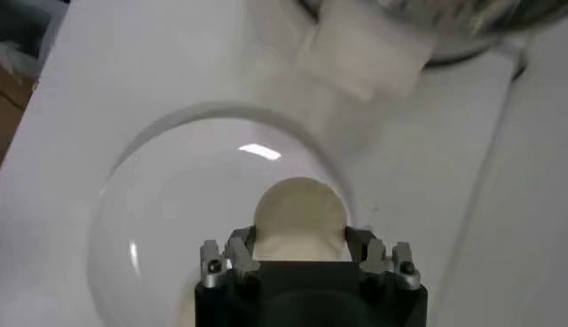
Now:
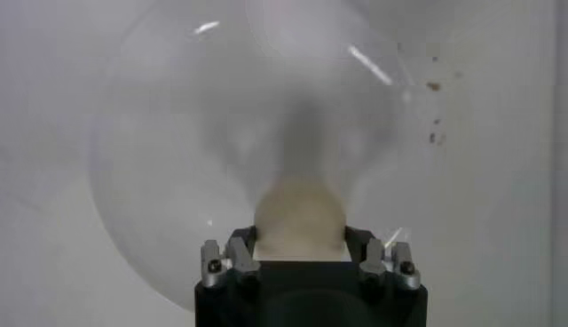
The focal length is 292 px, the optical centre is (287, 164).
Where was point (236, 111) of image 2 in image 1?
[203, 208]
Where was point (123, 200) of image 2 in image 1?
[96, 243]
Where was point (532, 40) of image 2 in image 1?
[425, 225]
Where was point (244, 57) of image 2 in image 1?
[224, 174]
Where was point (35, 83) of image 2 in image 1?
[65, 137]
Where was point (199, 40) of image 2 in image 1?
[197, 152]
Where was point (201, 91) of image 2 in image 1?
[184, 186]
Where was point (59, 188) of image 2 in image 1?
[50, 218]
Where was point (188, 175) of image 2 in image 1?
[151, 241]
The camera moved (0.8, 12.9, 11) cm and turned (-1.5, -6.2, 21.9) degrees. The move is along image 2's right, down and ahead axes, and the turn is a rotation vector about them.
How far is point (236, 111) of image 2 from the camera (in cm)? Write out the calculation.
Match in image 1: (203, 208)
Lens distortion: small
Corrected for the turn = (203, 208) rotated by (1.5, 6.2, -21.9) degrees = (256, 221)
Disparity in y = 221 - 111 = 110 px
Pixels from centre = 221 - 164 = 57 px
Depth = (focal length * move down - pixels from centre * move ahead) / disparity = (292 * 12.9 - 57 * 11) / 110 = (3766.8 - 627) / 110 = 3139.8 / 110 = 28.5 cm
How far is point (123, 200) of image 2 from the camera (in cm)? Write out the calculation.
Match in image 1: (96, 243)
Lens distortion: small
Corrected for the turn = (96, 243) rotated by (1.5, 6.2, -21.9) degrees = (177, 286)
Disparity in y = 286 - 200 = 86 px
Pixels from centre = 286 - 164 = 122 px
Depth = (focal length * move down - pixels from centre * move ahead) / disparity = (292 * 12.9 - 122 * 11) / 86 = (3766.8 - 1342) / 86 = 2424.8 / 86 = 28.2 cm
